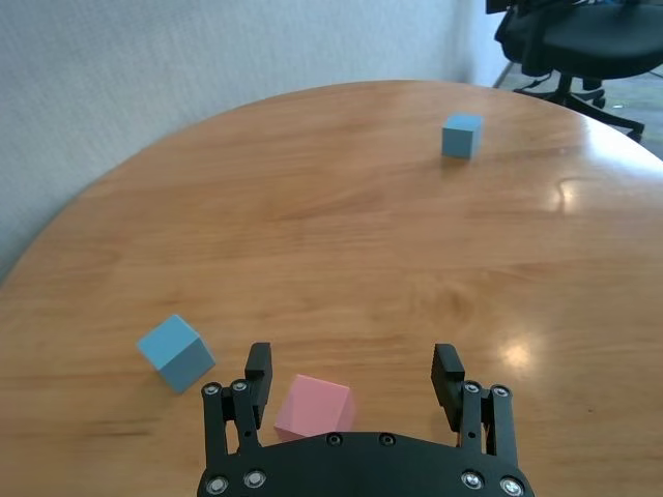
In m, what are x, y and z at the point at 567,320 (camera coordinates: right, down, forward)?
(0.149, 0.042, 0.249)

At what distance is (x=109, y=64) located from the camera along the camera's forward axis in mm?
466

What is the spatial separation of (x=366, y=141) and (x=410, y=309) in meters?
0.243

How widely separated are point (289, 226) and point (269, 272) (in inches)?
2.25

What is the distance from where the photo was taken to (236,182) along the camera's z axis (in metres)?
0.431

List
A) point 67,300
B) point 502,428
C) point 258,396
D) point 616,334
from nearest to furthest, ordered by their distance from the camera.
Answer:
point 502,428, point 258,396, point 616,334, point 67,300

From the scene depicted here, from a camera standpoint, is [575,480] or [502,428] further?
[575,480]

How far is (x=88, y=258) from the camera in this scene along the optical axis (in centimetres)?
37.4

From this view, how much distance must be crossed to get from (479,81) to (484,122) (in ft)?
5.487

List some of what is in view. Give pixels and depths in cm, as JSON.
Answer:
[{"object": "black office chair", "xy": [580, 42], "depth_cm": 138.9}]

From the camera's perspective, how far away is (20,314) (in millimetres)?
331

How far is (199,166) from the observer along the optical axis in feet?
1.546

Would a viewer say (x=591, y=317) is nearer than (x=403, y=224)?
Yes

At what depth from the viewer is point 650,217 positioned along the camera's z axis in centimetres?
30.3

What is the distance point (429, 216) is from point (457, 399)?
21.6cm

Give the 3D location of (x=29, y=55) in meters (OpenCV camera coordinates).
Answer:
(-0.295, -0.196, 0.400)

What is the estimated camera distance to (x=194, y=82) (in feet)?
1.873

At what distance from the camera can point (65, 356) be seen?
0.291 meters
